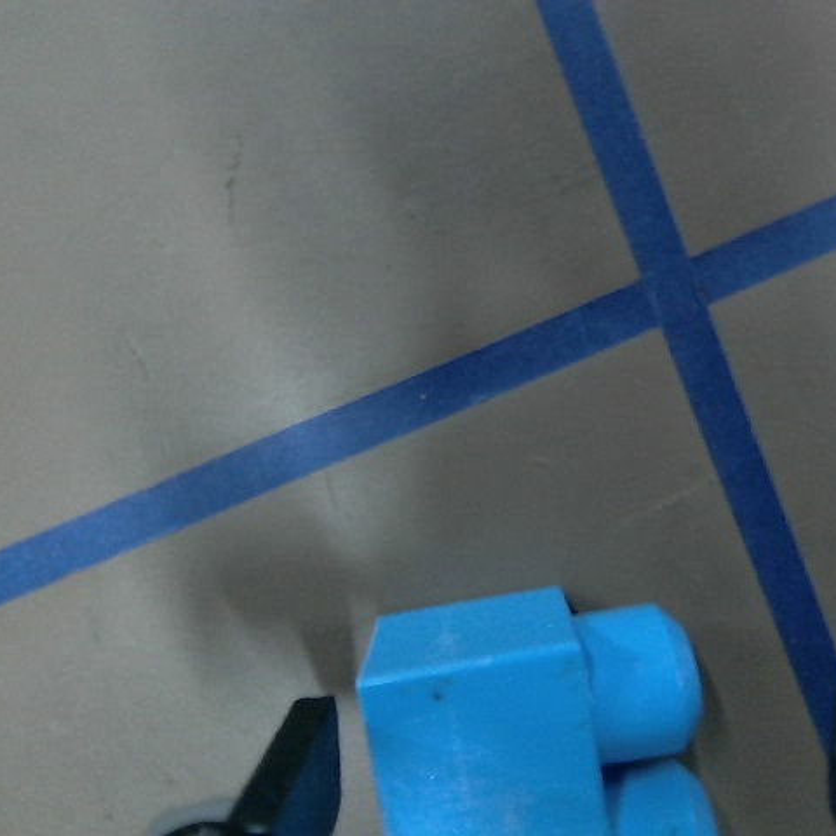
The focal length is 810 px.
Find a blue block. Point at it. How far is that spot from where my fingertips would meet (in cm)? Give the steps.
Where the fingertips would meet: pixel (589, 711), depth ≈ 16.0 cm
Blue block: pixel (500, 701), depth ≈ 13.3 cm
Forward = object depth - fingertip depth = 13.3 - 16.0 = -2.7 cm
Right of the fingertips ≈ -1.7 cm
Down from the fingertips ≈ -1.1 cm
Straight-line distance = √(forward² + right² + down²) = √((-2.7)² + (-1.7)² + (-1.1)²) = 3.4 cm
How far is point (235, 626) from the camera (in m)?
0.161
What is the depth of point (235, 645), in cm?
16.2
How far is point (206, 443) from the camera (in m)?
0.157
